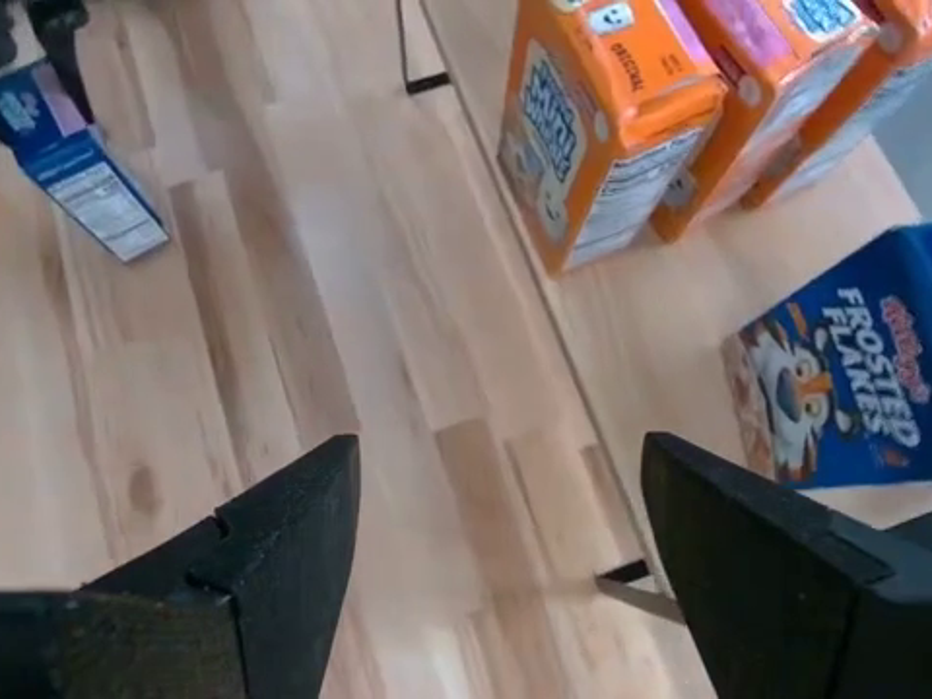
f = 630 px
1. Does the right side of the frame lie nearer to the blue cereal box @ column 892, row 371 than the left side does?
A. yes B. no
A
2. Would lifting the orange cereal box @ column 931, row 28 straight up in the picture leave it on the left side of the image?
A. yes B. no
B
